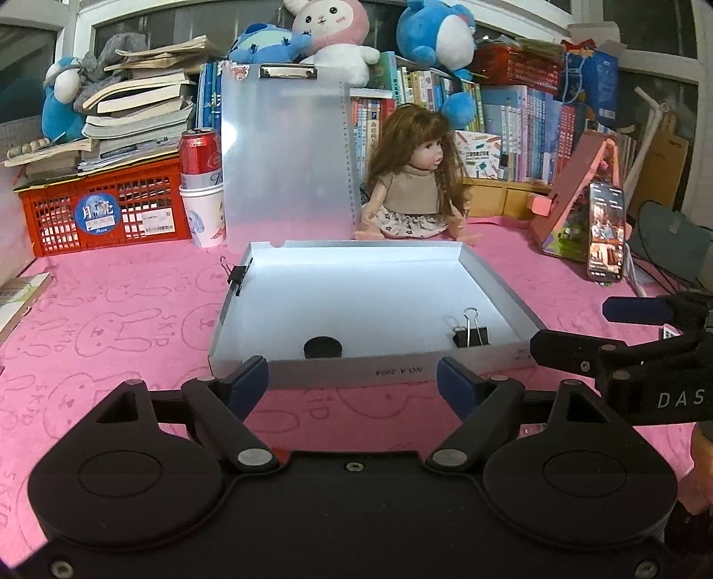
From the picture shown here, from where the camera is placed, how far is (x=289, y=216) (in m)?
0.512

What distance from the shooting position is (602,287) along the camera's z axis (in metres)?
0.443

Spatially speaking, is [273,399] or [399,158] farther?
[399,158]

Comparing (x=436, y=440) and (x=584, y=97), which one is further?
(x=584, y=97)

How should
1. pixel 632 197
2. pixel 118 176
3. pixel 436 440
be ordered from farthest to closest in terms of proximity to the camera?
pixel 632 197, pixel 118 176, pixel 436 440

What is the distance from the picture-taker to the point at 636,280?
1.457 feet

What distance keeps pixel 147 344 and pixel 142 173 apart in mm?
328

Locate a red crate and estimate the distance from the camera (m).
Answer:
(107, 209), 0.462 m

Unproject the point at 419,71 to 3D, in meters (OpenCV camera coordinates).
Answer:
(0.132, -0.425, 0.572)

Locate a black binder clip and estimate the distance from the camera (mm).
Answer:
[471, 334], 306 mm

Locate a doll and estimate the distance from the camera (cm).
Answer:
[417, 178], 53.4 cm

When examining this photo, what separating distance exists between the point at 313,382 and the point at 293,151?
1.295 feet

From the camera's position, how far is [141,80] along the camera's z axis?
1.225 feet

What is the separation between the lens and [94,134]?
1.259 feet

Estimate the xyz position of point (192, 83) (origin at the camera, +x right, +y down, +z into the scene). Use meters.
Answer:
(-0.268, -0.325, 0.431)

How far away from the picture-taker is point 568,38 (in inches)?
25.38

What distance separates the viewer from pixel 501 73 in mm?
601

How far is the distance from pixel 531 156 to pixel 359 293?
0.600 m

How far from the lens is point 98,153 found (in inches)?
15.93

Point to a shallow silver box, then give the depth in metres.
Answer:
(392, 373), 0.255 metres

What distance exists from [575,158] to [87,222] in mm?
921
